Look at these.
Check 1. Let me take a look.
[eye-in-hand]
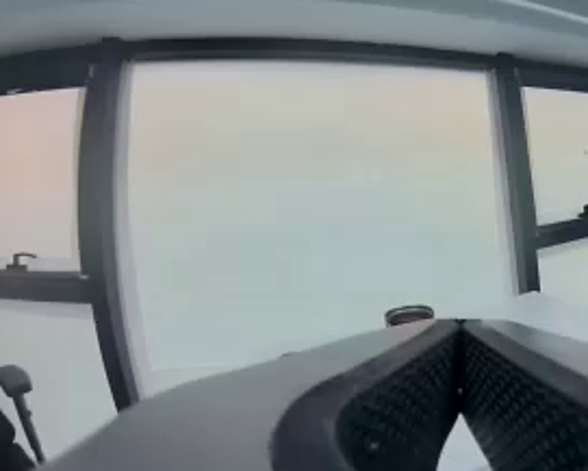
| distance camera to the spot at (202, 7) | 1.00 meters |
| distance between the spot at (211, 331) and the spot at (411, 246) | 0.83 meters |
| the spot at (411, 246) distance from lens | 1.30 meters |
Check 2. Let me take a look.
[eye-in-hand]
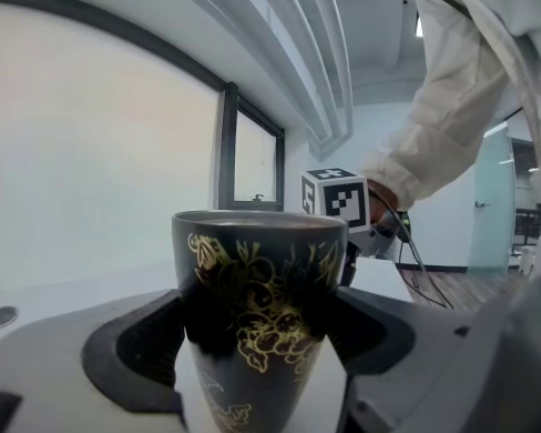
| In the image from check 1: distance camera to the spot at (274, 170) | 1.29 meters |
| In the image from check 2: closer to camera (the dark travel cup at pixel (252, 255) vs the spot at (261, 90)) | the dark travel cup at pixel (252, 255) |
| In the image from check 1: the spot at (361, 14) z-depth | 0.98 meters |
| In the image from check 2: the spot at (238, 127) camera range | 1.23 meters |
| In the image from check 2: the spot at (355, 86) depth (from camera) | 2.23 meters |
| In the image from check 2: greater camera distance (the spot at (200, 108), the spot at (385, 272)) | the spot at (200, 108) |
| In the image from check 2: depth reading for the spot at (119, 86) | 0.44 meters |
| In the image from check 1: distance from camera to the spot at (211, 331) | 1.33 meters |
